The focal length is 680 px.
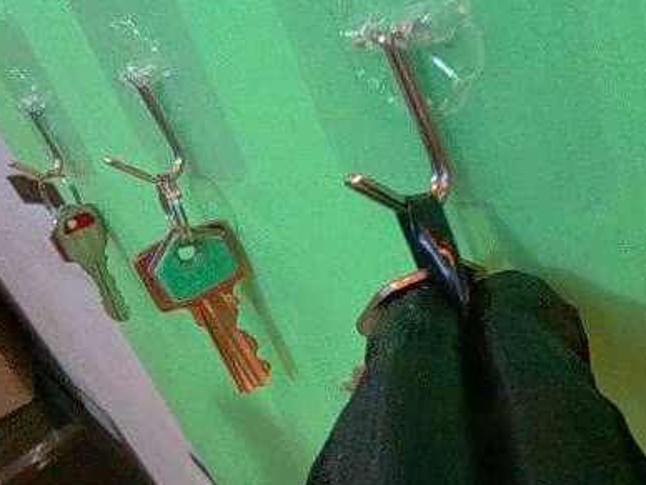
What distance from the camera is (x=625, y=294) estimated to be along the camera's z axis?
0.288ft

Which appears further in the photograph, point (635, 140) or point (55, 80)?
point (55, 80)

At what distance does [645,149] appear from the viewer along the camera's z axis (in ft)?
0.244

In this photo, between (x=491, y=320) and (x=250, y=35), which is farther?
(x=250, y=35)

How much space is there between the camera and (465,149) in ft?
0.315

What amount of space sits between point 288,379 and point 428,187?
115mm

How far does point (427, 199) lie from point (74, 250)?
0.188 m

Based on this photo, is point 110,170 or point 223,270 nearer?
point 223,270

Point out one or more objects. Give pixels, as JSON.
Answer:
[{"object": "key ring", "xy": [433, 240]}]

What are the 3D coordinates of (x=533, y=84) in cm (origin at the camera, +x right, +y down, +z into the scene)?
(2.6, -2.0, 8.2)

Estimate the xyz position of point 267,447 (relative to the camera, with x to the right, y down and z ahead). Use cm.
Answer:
(-2.1, 8.0, 26.8)

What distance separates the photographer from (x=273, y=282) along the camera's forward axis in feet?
0.581

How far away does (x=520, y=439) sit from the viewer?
0.223ft

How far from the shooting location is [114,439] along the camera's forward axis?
2.347 feet

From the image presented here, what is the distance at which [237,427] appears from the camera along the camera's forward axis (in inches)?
11.24

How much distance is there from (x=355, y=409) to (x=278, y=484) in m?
0.228

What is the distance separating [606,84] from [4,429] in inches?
31.32

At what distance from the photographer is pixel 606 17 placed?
7.0cm
